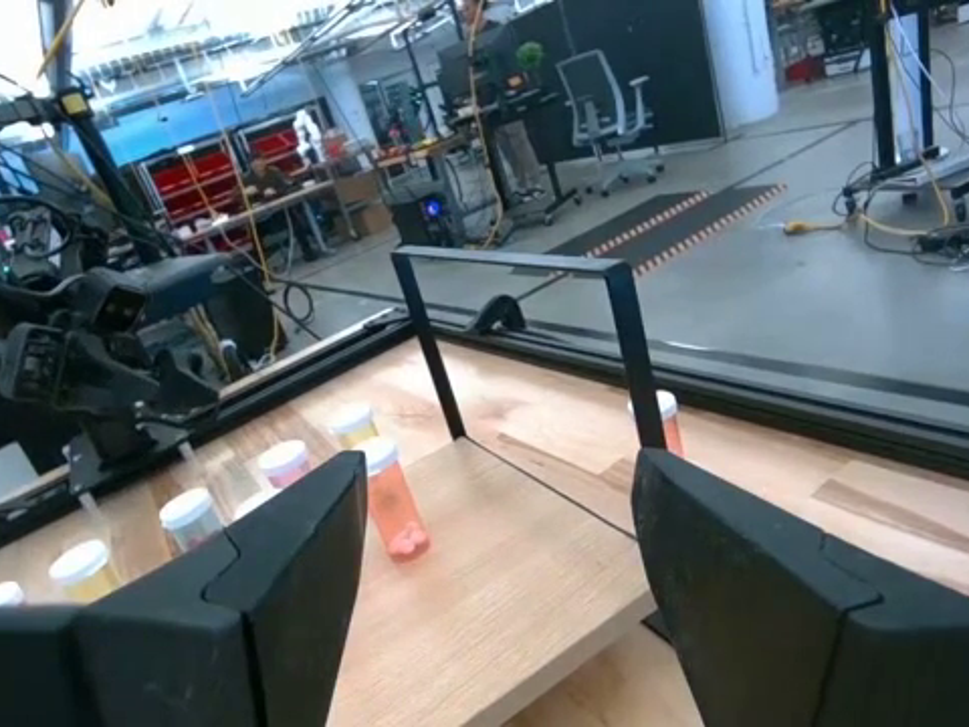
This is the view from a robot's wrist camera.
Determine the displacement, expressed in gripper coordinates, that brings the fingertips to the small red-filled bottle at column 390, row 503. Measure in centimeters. 3.3 centimeters left / 13.7 centimeters down / 20.4 centimeters forward
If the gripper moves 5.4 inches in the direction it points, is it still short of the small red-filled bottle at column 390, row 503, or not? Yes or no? Yes
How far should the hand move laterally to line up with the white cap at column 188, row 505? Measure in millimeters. 150 millimeters left
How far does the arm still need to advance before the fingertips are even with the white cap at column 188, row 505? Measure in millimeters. About 218 millimeters
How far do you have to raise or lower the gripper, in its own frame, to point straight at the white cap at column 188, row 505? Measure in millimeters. 147 millimeters down
